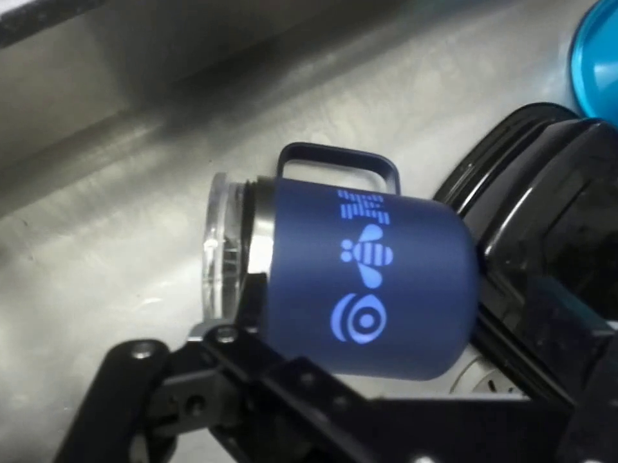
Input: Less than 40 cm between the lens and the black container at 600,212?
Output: Yes.
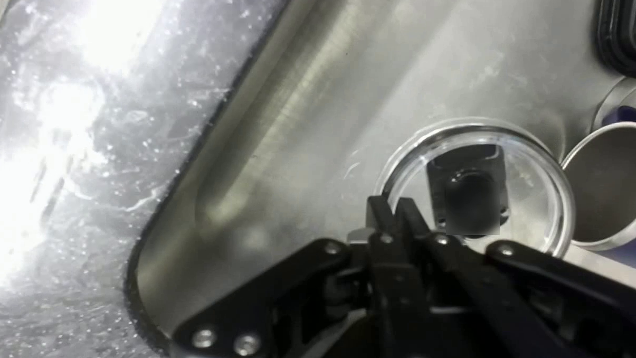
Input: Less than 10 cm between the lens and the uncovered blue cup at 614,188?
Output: No.
